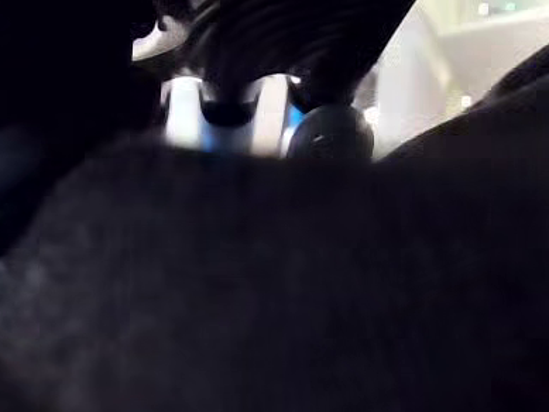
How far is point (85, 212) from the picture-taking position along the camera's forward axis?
0.056 metres

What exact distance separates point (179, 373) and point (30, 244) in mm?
27

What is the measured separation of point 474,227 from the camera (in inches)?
2.41

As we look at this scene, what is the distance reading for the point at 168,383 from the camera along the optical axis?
0.154ft

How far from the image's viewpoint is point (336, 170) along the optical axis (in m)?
0.064

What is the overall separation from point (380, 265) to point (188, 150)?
33 mm

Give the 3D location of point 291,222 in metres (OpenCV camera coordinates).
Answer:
(0.002, 0.002, 0.059)

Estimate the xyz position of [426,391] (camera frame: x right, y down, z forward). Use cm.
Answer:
(1.7, 2.1, 5.1)

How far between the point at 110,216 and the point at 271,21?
46 millimetres

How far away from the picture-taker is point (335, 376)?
0.050 metres

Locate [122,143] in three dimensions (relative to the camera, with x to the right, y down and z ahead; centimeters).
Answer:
(-2.3, -0.9, 6.2)

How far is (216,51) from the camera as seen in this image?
83mm

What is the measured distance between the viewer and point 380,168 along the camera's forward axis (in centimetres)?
6.6

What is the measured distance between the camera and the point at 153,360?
0.048m

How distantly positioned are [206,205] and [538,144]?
0.166 ft

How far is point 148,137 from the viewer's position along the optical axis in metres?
0.065
